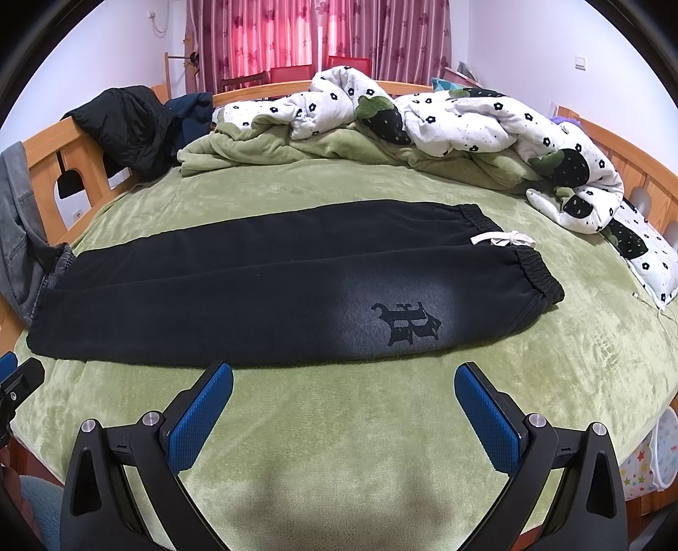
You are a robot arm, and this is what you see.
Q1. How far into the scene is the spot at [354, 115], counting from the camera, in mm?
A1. 656

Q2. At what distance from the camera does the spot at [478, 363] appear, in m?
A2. 0.258

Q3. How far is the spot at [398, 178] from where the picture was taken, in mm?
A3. 629

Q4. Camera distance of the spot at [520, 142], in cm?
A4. 51.6

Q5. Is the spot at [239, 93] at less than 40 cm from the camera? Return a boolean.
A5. False

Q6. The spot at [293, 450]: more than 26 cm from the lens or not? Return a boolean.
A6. False

